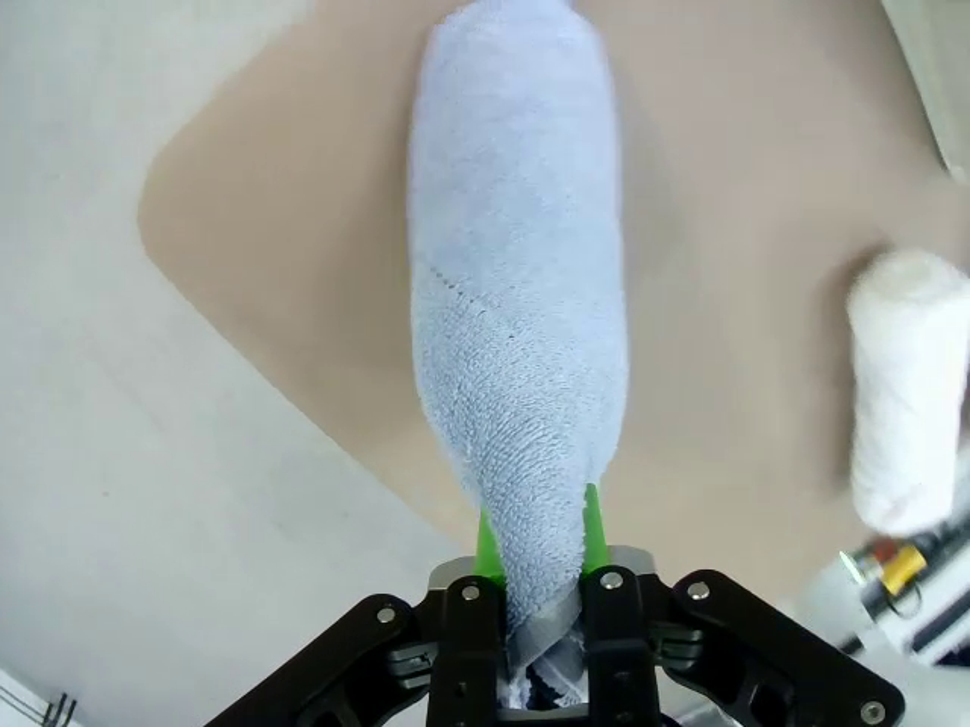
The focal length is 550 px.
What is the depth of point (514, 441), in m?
0.132
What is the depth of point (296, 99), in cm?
22.2
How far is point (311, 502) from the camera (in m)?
1.400
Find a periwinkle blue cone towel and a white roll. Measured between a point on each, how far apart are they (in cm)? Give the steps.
Periwinkle blue cone towel: at (513, 174), depth ~ 15.8 cm
White roll: at (911, 299), depth ~ 23.7 cm
Gap across the image ~ 22.9 cm
Depth gap = 23.7 - 15.8 = 7.9 cm
Distance = sqrt(gap across the image**2 + depth gap**2) = sqrt(22.9**2 + 7.9**2) = 24.2 cm
